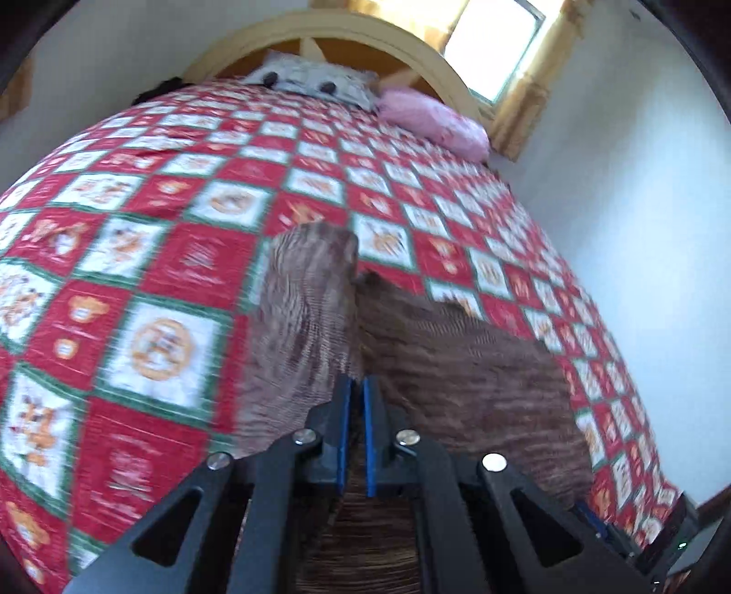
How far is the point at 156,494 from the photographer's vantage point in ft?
0.332

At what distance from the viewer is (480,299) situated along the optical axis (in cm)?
34.2

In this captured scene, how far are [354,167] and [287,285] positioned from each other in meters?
0.412

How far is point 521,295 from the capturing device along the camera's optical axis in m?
0.408

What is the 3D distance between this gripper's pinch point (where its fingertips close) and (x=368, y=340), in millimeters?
85

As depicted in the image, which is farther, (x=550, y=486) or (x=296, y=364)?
(x=550, y=486)

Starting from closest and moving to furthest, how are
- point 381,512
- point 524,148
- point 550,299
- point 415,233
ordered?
point 381,512, point 415,233, point 550,299, point 524,148

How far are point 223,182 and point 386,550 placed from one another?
398 mm

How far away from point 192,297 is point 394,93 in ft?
4.443

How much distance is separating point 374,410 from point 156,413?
5.63 inches

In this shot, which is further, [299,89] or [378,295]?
[299,89]

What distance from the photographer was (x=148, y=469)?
0.358 ft

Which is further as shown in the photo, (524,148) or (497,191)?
(524,148)

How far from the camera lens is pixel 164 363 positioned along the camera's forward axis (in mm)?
156

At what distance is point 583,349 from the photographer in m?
0.401

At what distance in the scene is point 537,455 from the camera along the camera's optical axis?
0.192m

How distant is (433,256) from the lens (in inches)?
14.18

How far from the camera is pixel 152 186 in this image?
0.831 feet

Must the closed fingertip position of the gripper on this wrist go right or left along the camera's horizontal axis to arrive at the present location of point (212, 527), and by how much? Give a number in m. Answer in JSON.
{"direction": "left", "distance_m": 0.030}

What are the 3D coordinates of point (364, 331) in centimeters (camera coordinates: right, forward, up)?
(0.6, 21.9, -1.6)

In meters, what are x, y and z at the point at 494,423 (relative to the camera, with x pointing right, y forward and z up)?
(0.118, 0.205, -0.097)

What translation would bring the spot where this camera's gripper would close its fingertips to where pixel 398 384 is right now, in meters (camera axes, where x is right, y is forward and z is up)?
(0.030, 0.068, -0.020)

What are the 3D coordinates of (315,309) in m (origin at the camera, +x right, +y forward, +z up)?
(-0.023, 0.152, 0.001)

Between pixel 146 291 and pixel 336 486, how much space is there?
213 millimetres

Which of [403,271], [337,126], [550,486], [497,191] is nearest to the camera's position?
[550,486]

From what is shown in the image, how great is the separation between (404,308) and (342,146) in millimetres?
482

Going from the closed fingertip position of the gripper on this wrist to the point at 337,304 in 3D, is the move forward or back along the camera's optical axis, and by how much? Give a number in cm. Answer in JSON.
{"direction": "forward", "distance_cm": 2.5}
